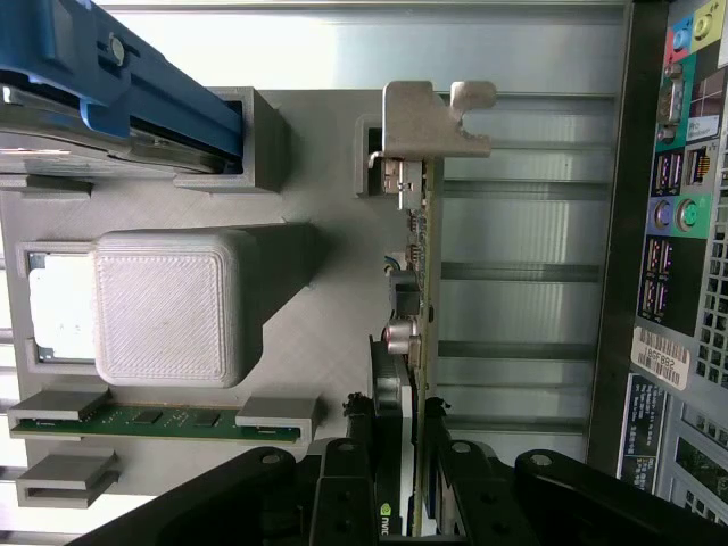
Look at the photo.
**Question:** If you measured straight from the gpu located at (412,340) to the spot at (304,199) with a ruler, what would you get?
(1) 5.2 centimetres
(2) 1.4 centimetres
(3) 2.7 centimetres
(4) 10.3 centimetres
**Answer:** 4

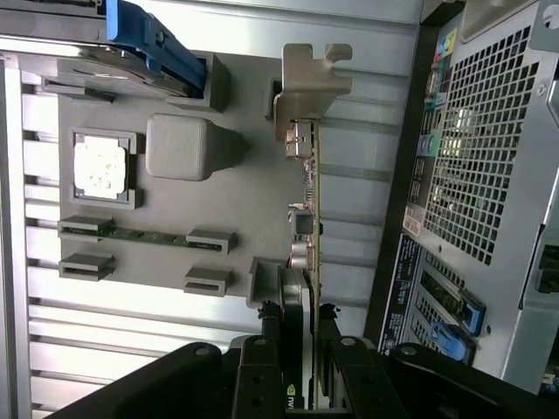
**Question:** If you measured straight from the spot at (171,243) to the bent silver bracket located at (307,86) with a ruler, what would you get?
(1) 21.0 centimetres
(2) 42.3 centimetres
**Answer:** 1

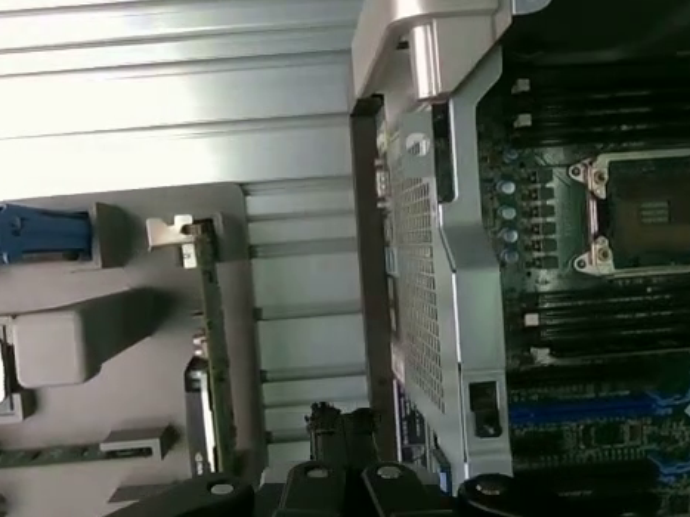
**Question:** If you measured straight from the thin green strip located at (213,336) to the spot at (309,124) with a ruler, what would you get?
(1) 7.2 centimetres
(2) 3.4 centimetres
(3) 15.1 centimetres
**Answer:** 3

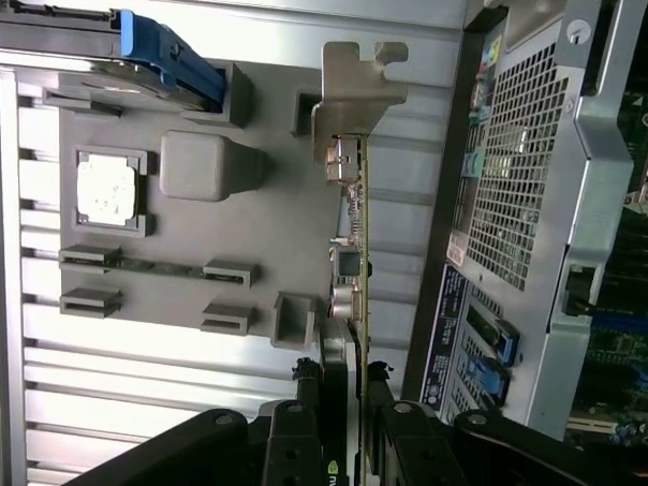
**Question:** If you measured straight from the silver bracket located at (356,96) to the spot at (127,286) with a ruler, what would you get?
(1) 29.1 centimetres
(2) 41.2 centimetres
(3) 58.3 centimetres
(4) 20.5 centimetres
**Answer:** 1

